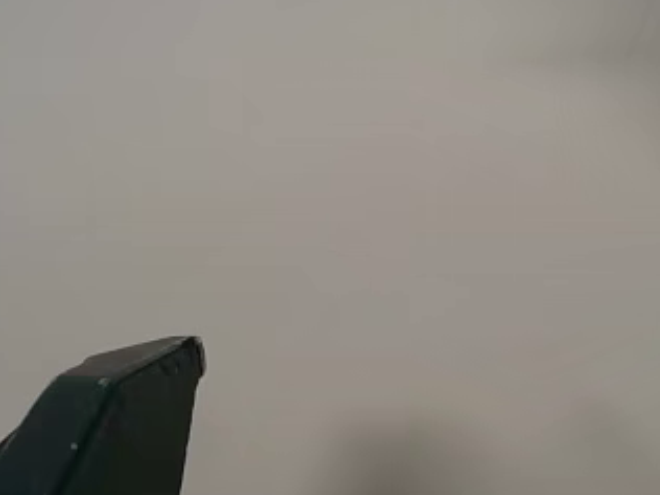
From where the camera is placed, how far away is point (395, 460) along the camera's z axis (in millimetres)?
128

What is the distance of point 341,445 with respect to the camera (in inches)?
5.24

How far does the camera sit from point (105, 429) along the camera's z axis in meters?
0.072

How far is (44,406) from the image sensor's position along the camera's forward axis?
0.245ft

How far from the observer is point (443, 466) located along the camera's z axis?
0.409 feet

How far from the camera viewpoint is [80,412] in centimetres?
7.3

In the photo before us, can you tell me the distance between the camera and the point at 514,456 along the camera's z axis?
0.397ft

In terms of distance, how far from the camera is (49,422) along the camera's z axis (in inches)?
2.83

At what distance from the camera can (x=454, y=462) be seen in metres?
0.125
